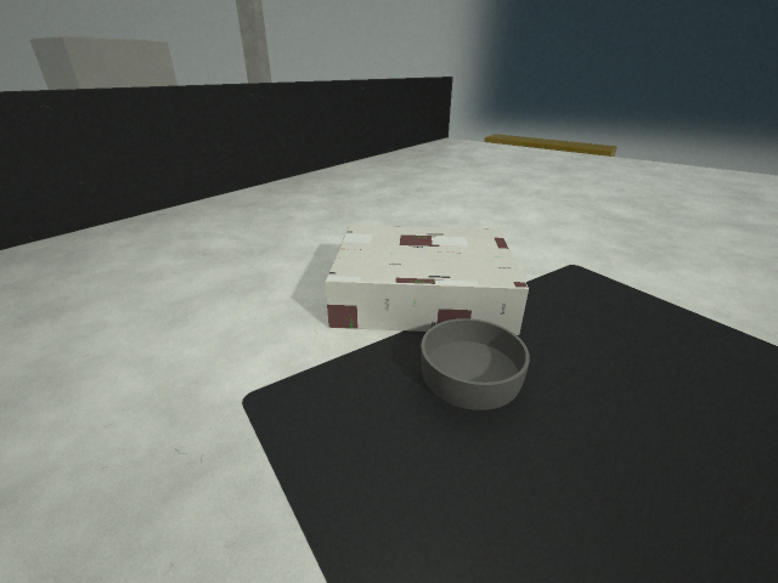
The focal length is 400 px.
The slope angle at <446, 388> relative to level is 87°.
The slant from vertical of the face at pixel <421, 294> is 0°.
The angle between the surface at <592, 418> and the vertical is 90°.
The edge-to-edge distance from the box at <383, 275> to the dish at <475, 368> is 0.01 m.
